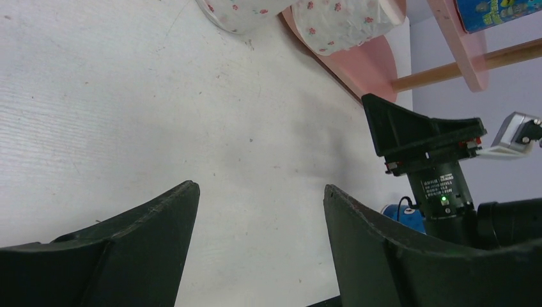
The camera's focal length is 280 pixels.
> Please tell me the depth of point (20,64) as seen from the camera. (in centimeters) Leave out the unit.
20.3
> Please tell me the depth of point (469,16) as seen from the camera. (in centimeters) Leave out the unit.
35.3
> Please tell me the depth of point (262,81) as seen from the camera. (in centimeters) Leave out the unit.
37.3
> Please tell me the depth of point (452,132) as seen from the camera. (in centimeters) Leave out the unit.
27.4
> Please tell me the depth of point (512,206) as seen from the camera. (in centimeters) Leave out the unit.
26.5
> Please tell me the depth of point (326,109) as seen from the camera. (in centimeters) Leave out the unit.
47.3
